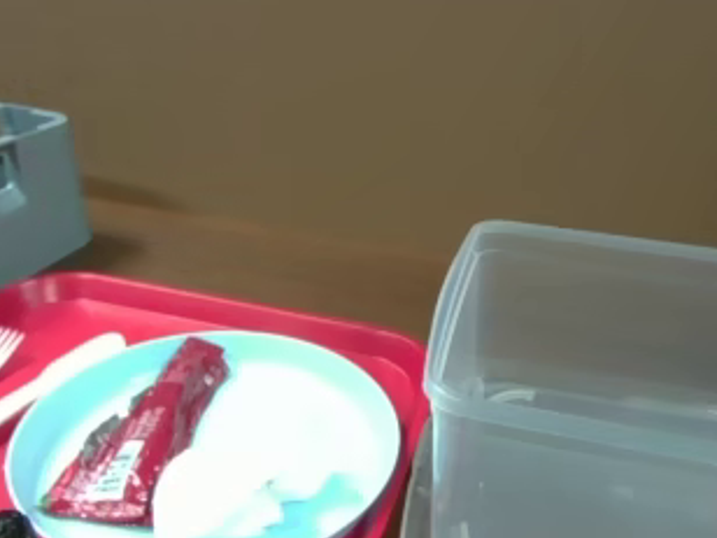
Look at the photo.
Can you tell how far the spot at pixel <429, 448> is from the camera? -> 378 mm
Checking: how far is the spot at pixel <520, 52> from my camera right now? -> 556 mm
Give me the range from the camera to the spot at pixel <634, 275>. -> 400 mm
